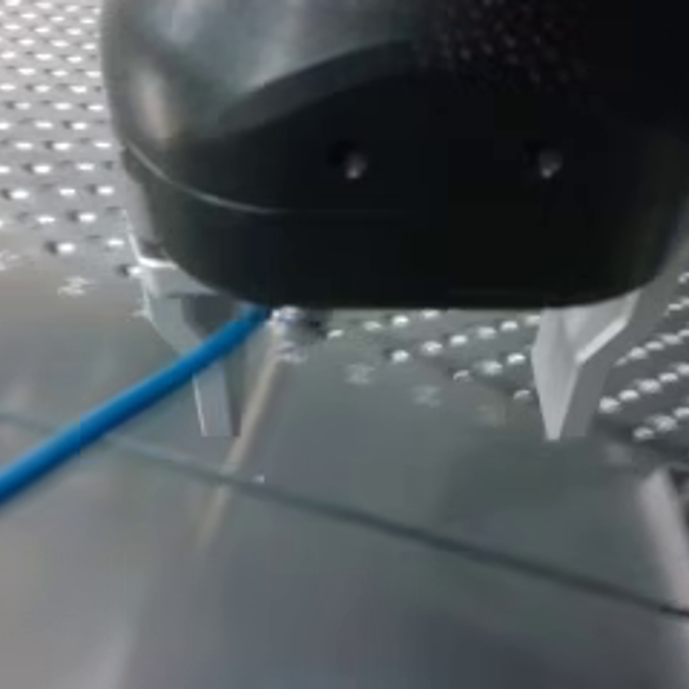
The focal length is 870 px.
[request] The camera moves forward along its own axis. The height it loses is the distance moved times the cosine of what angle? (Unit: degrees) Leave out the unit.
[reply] 59
